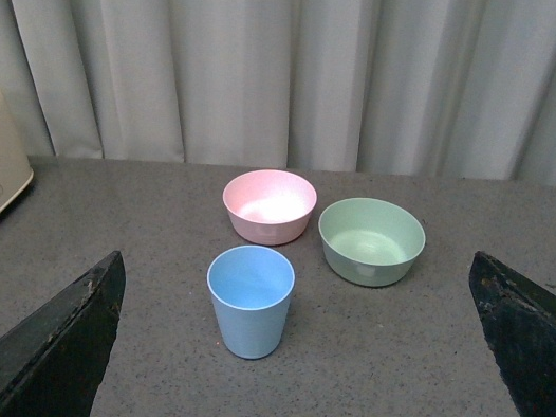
<question>Give the fingertip-relative position of the cup at (249, 278), gripper frame.
Options: left 0.5 inches, down 9.1 inches, forward 8.9 inches | left 0.5 inches, up 9.1 inches, forward 8.9 inches</question>
<answer>left 0.5 inches, down 9.1 inches, forward 8.9 inches</answer>
